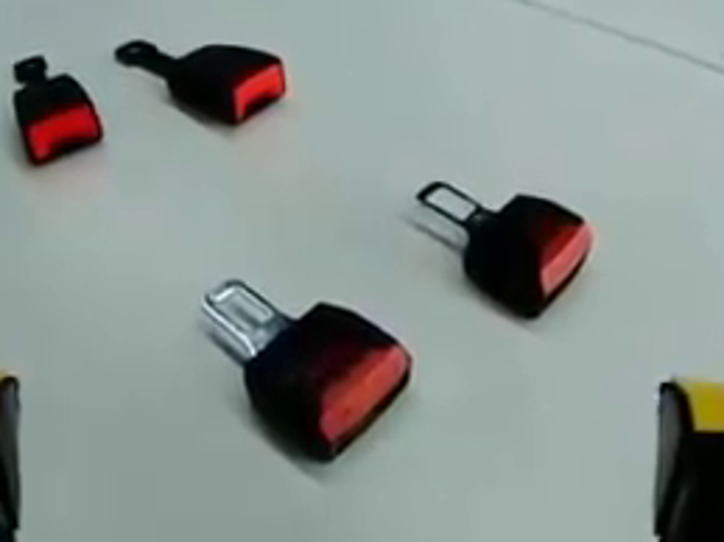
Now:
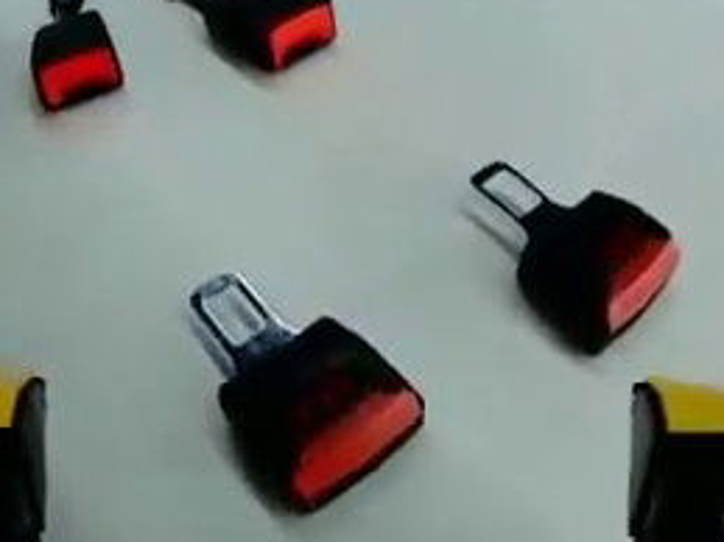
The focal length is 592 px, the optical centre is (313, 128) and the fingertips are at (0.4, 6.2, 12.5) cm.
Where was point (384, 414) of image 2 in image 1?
[383, 371]
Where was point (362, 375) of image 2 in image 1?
[362, 343]
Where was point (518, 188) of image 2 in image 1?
[455, 200]
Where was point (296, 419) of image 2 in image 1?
[311, 383]
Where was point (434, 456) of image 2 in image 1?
[421, 405]
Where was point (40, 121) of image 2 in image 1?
[28, 174]
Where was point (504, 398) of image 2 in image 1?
[465, 356]
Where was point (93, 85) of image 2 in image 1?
[76, 139]
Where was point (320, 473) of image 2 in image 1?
[337, 422]
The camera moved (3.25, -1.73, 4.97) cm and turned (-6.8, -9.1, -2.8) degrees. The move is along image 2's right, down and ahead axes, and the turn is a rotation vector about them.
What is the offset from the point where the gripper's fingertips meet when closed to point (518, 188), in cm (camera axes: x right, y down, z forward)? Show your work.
Same point in image 1: (455, 200)
Lens distortion: small
Without the rotation = (455, 200) rotated by (6.8, 9.1, 2.8) degrees = (555, 141)
Disparity in y = 141 - 188 = -47 px
Pixels from centre = 141 - 128 = 13 px
Depth = (focal length * move down - pixels from centre * move ahead) / disparity = (592 * (-1.73) - 13 * 4.97) / (-47) = (-1024.16 - 64.61) / (-47) = -1088.77 / (-47) = 23.2 cm
Right of the camera ≈ 8.4 cm
Down from the camera ≈ 2.4 cm
From the fingertips = (right, down, depth) - fingertips = (8.4, 2.4, 23.2) - (0.4, 6.2, 12.5) = (8.0, -3.8, 10.7) cm
Is that point where the fingertips would close? no
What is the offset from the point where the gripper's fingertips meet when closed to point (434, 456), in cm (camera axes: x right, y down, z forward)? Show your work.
Same point in image 1: (421, 405)
Lens distortion: too large to triangulate
Estimated depth ≈ 16.2 cm
Right of the camera ≈ 3.8 cm
Down from the camera ≈ 10.3 cm
From the fingertips = (right, down, depth) - fingertips = (3.8, 10.3, 16.2) - (0.4, 6.2, 12.5) = (3.4, 4.1, 3.7) cm
Is that point where the fingertips would close? no
